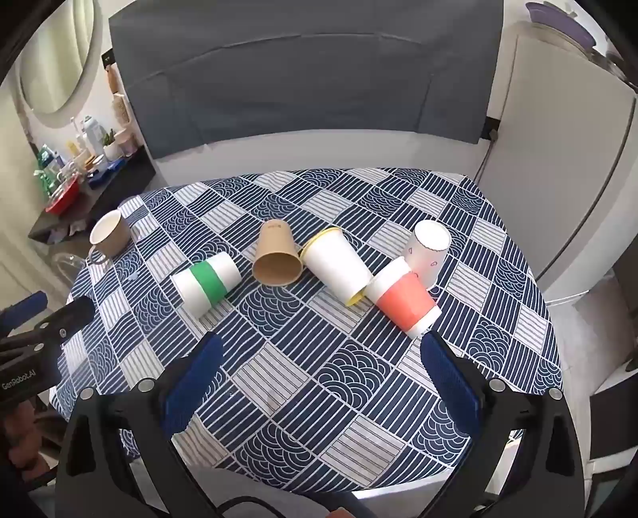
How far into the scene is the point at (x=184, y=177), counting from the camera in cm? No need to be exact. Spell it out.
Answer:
Seventy-seven centimetres.
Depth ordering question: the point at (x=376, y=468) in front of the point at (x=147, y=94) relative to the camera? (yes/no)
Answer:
Yes.
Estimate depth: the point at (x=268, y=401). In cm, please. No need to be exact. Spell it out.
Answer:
Twenty-six centimetres.
